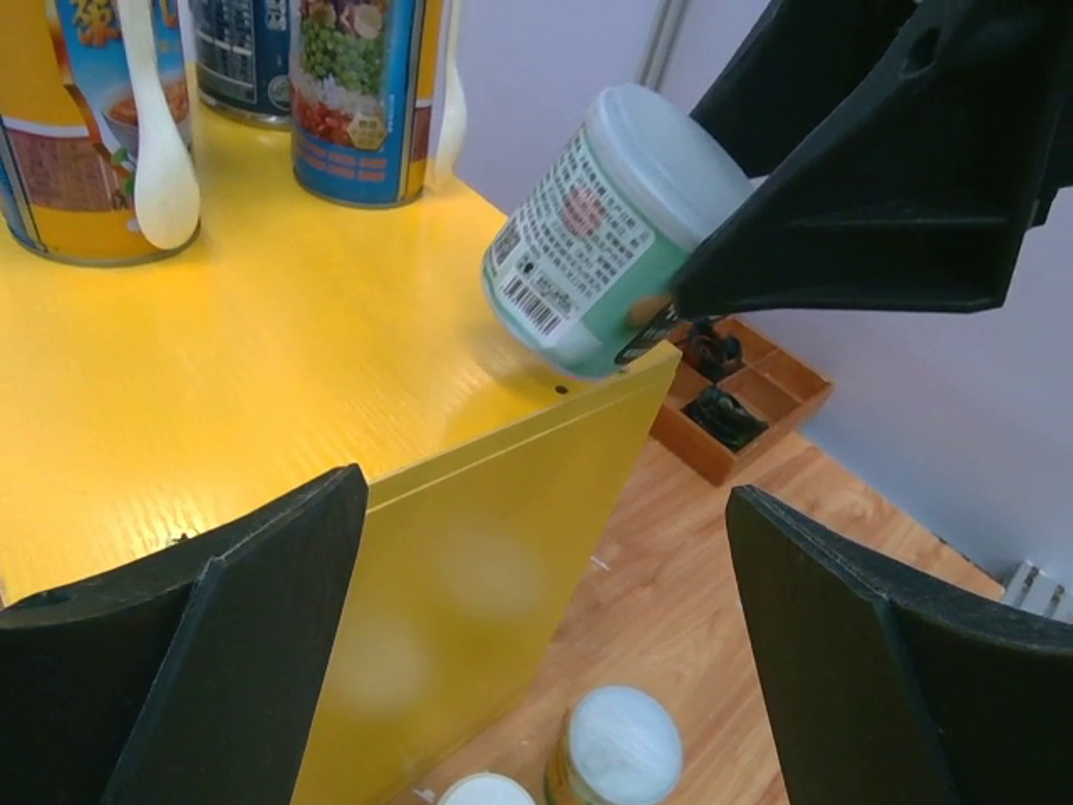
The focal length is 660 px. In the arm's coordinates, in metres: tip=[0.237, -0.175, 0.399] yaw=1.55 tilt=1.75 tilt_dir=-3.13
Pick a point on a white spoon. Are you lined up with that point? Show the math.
White spoon: at (165, 180)
Spot straight below the gripper: (510, 598)
Gap right in the picture ≈ -0.136 m
Gap up in the picture ≈ 0.117 m
Picture right, in the arm's axes = (cos(yaw), sin(yaw)) = (cos(1.55), sin(1.55)) = (0.021, 1.000)
Picture up, in the arm's axes = (-sin(yaw), cos(yaw)) = (-1.000, 0.021)
Move = gap right * picture right + gap up * picture up = -0.136 * (0.021, 1.000) + 0.117 * (-1.000, 0.021) = (-0.120, -0.134) m
Goal = tip + move = (0.237, -0.175) + (-0.120, -0.134) = (0.117, -0.309) m
Length of the move = sqrt((-0.120)^2 + (-0.134)^2) = 0.180 m
Lined up (within 0.02 m)? 0.180 >= 0.02, so no
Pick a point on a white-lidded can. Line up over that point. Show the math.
White-lidded can: at (642, 183)
Spot straight below the gripper: (510, 598)
Gap right in the picture ≈ 0.015 m
Gap up in the picture ≈ 0.065 m
Picture right, in the arm's axes = (cos(yaw), sin(yaw)) = (cos(1.55), sin(1.55)) = (0.021, 1.000)
Picture up, in the arm's axes = (-sin(yaw), cos(yaw)) = (-1.000, 0.021)
Move = gap right * picture right + gap up * picture up = 0.015 * (0.021, 1.000) + 0.065 * (-1.000, 0.021) = (-0.065, 0.016) m
Goal = tip + move = (0.237, -0.175) + (-0.065, 0.016) = (0.172, -0.159) m
Length of the move = sqrt((-0.065)^2 + 0.016^2) = 0.067 m
Lined up before moving (within 0.02 m)? 0.067 >= 0.02, so no
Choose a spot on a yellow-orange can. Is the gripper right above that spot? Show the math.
Yellow-orange can: at (69, 113)
Spot straight below the gripper: (510, 598)
Gap right in the picture ≈ -0.157 m
Gap up in the picture ≈ 0.109 m
Picture right, in the arm's axes = (cos(yaw), sin(yaw)) = (cos(1.55), sin(1.55)) = (0.021, 1.000)
Picture up, in the arm's axes = (-sin(yaw), cos(yaw)) = (-1.000, 0.021)
Move = gap right * picture right + gap up * picture up = -0.157 * (0.021, 1.000) + 0.109 * (-1.000, 0.021) = (-0.112, -0.155) m
Goal = tip + move = (0.237, -0.175) + (-0.112, -0.155) = (0.125, -0.330) m
Length of the move = sqrt((-0.112)^2 + (-0.155)^2) = 0.191 m
Lined up (within 0.02 m)? 0.191 >= 0.02, so no
